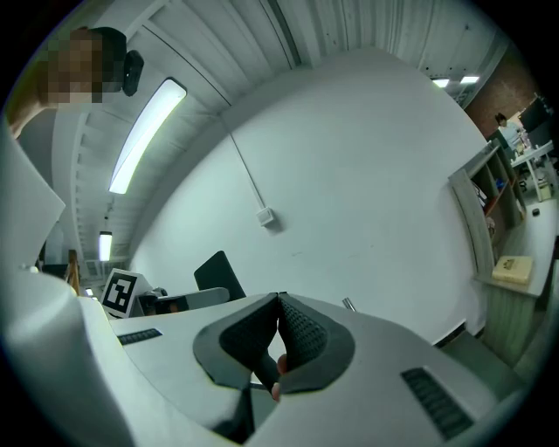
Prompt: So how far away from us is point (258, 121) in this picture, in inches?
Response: 37.0 in

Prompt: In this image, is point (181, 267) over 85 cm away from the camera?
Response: yes

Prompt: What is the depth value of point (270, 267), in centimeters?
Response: 77.2 cm

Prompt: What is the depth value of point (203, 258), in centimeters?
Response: 98.8 cm

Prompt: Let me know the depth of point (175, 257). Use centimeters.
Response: 114.2 cm

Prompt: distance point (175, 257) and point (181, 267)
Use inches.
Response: 5.3 in

